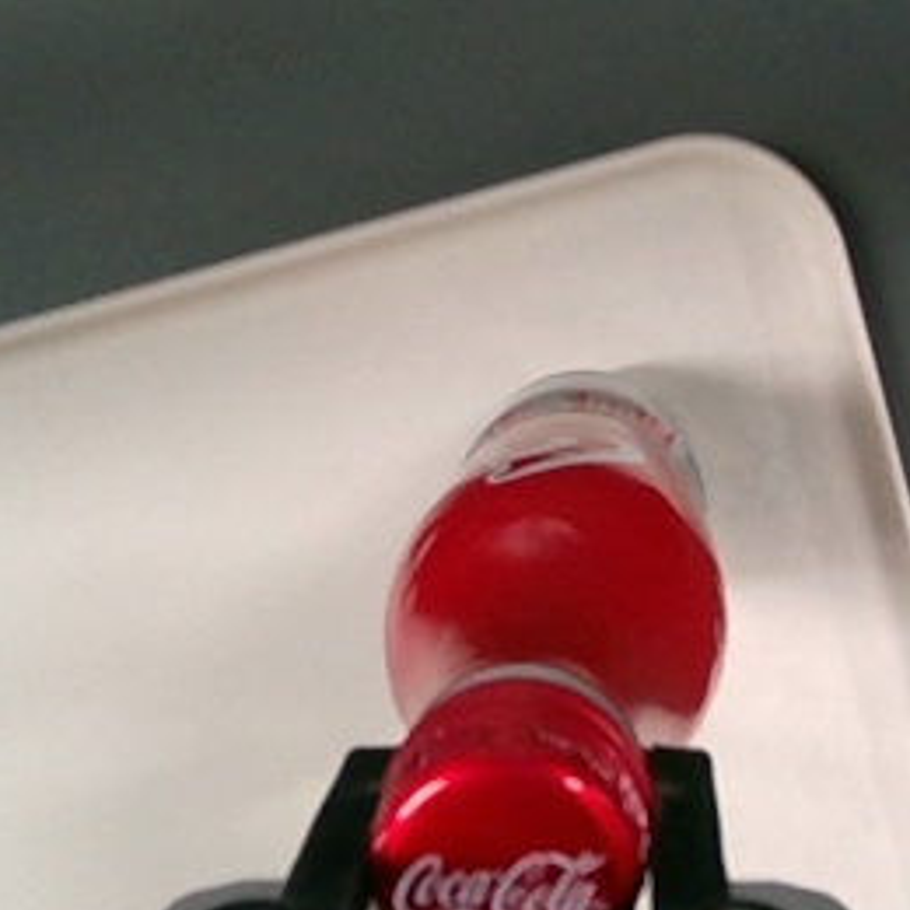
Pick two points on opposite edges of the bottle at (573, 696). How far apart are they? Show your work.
Physical span ≈ 4.2 cm
Opposite edges: (387, 631), (688, 736)
Span in the image = √((688 - 387)² + (736 - 631)²) = 319 px
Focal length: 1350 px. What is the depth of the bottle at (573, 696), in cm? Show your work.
Distance from the camera = focal length × physical span / span in the image = 1350 × 4.2 / 319 = 17.8 cm
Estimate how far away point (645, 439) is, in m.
0.23
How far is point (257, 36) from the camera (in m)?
0.30
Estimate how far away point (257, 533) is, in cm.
31.0
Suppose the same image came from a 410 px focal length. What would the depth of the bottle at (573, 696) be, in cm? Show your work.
Distance from the camera = focal length × physical span / span in the image = 410 × 4.2 / 319 = 5.4 cm
